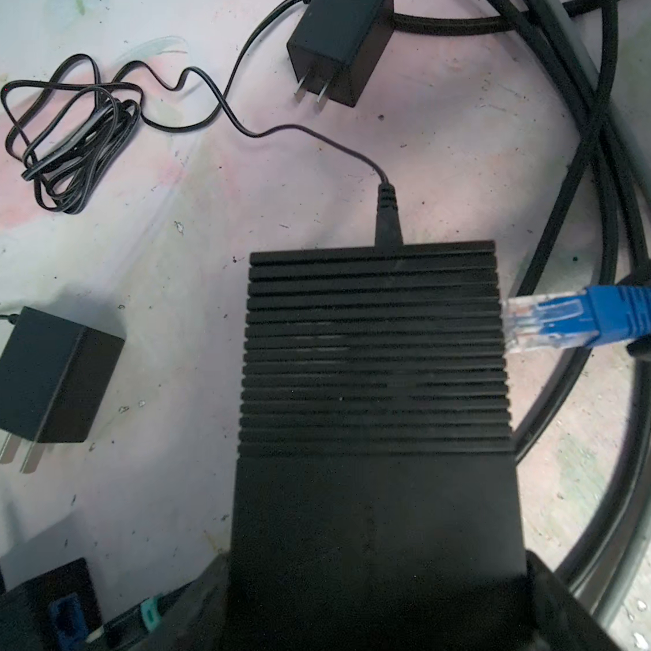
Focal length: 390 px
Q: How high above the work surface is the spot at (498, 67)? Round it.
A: 0 inches
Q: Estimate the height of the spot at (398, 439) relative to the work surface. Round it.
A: 3 inches
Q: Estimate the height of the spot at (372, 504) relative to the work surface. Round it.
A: 3 inches
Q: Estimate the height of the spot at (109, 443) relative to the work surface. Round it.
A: 0 inches
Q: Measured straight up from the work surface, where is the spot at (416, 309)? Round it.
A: 3 inches
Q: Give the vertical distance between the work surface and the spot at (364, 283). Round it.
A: 3 inches
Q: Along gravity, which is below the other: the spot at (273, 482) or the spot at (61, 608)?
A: The spot at (61, 608)
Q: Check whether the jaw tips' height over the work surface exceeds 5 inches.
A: No
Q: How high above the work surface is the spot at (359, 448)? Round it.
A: 3 inches
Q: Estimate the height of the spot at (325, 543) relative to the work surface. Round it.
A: 3 inches
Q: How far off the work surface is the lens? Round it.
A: 7 inches
